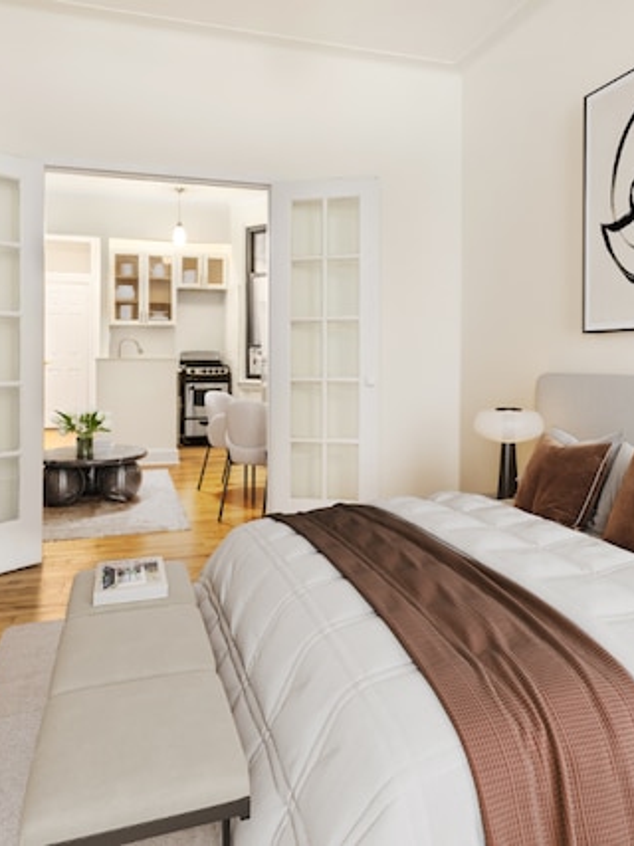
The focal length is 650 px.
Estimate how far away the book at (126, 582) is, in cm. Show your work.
Endpoints: (93, 585), (166, 576)
Actual span ≈ 21.9 cm
Span in the image = √((166 − 93)² + (585 − 576)²) = 74 px
Distance = focal length × actual span / span in the image = 650 × 21.9 / 74 = 192.4 cm
